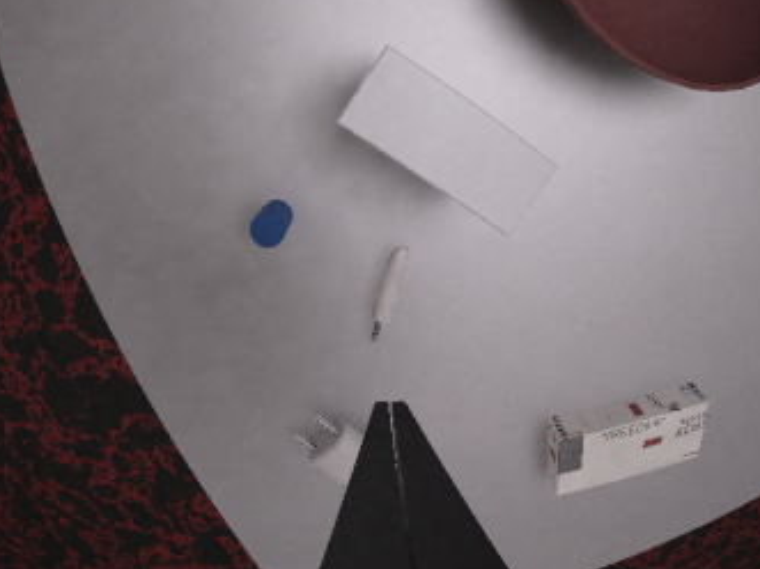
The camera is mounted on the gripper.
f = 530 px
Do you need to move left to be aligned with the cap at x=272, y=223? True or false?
True
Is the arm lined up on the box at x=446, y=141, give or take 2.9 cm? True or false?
False
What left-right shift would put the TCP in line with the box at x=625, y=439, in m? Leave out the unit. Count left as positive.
-0.158
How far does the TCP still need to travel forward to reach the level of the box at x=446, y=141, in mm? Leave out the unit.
53
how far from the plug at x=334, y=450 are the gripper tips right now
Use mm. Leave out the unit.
169
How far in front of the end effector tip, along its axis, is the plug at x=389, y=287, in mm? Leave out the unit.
133
